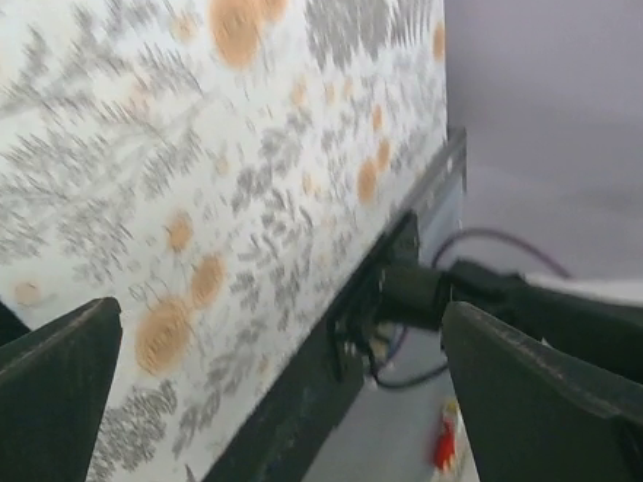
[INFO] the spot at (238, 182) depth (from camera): 33 cm
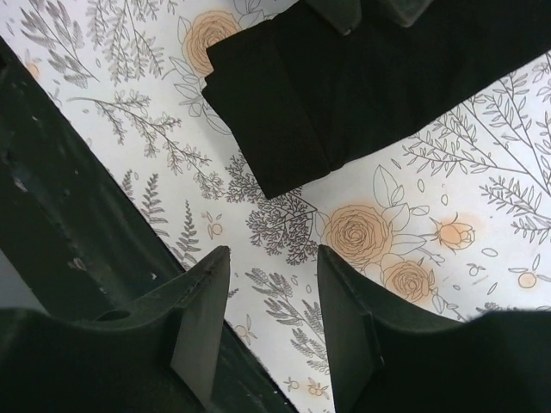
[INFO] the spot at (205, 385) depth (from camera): 10 cm
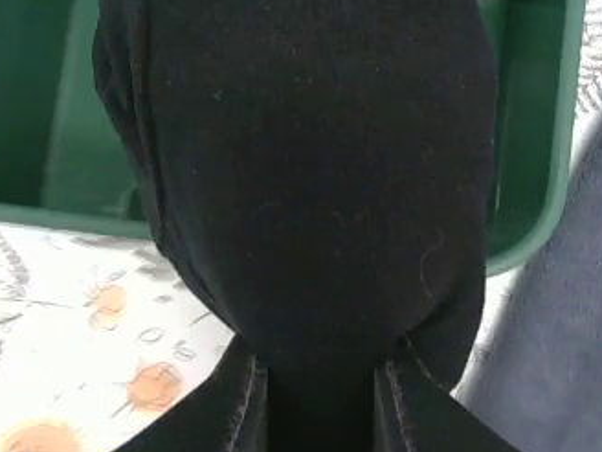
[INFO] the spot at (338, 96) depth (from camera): 12 cm
